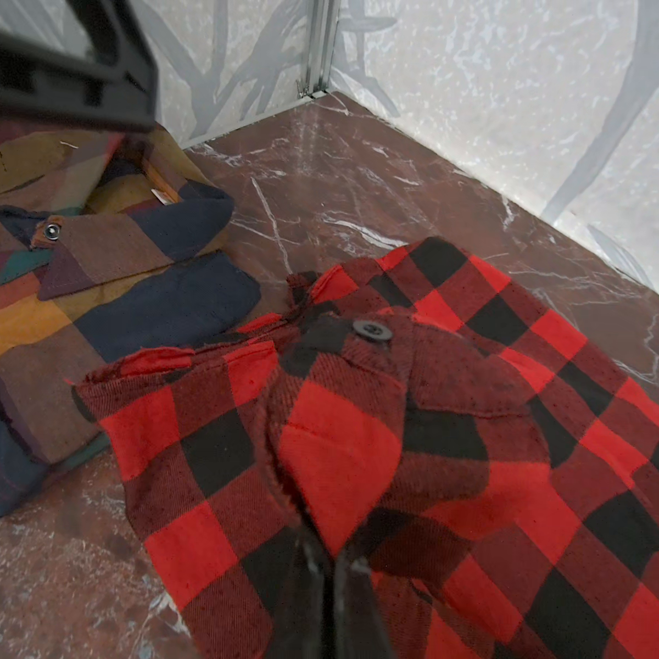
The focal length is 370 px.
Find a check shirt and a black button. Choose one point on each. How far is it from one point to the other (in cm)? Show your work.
Check shirt: pixel (34, 243), depth ≈ 26.8 cm
Black button: pixel (371, 330), depth ≈ 11.3 cm
Offset in the image plane ≈ 23.1 cm
Depth offset = 26.8 - 11.3 = 15.5 cm
Distance = √(offset in the image plane² + depth offset²) = √(23.1² + 15.5²) = 27.8 cm
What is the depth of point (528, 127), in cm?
43.8
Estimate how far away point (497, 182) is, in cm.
49.1
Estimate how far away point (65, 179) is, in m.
0.299
